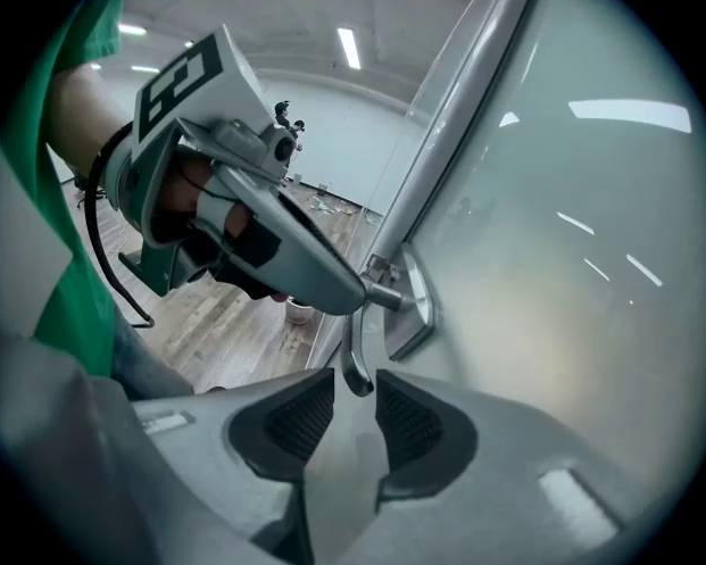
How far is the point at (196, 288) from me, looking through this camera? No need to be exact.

1.2 m

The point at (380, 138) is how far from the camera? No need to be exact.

3.3 m

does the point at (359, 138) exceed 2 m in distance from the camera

Yep

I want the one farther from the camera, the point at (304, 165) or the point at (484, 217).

The point at (304, 165)

